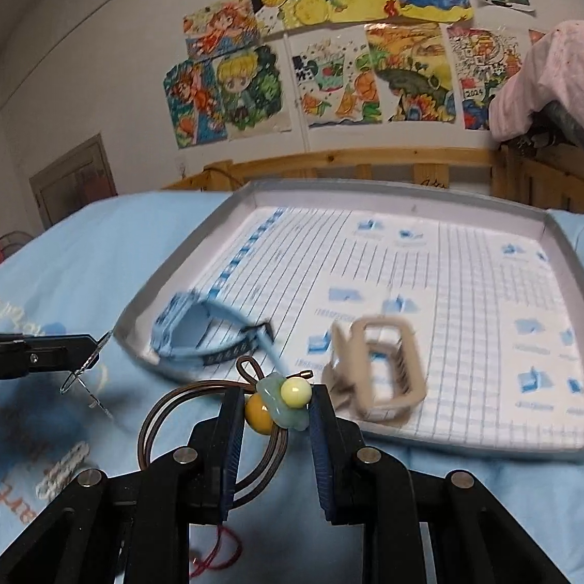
please estimate depth for the blue watch -> 20.8 cm
Jaw opening for the yellow bead at (296, 393)? -> 1.1 cm
Depth of the yellow bead at (296, 393) from the viewer? -> 10.9 cm
Please compute the straight-line distance between the yellow bead at (296, 393) and the blue watch at (179, 329). -> 12.3 cm
